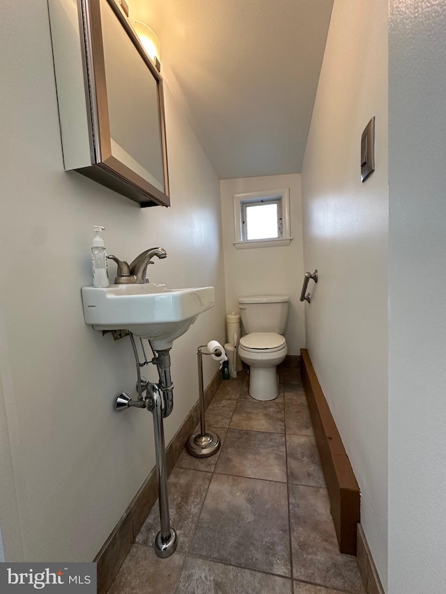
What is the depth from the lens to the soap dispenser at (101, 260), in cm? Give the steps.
Edges: (98, 225), (101, 288)
Real span across the view ≈ 18.7 cm
Span in pixels = √((101 − 98)² + (288 − 225)²) = 63 px
Focal length ≈ 240 px
Depth = focal length × real span ÷ span in pixels = 240 × 18.7 ÷ 63 = 71.2 cm
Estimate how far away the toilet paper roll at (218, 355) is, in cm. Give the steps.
Edges: (209, 341), (225, 362)
Real span across the view ≈ 13.3 cm
Span in pixels = √((225 − 209)² + (362 − 341)²) = 26 px
Depth = focal length × real span ÷ span in pixels = 240 × 13.3 ÷ 26 = 122.8 cm
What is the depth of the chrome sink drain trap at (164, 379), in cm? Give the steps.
Edges: (161, 350), (166, 417)
Real span across the view ≈ 25.1 cm
Span in pixels = √((166 − 161)² + (417 − 350)²) = 67 px
Depth = focal length × real span ÷ span in pixels = 240 × 25.1 ÷ 67 = 89.9 cm
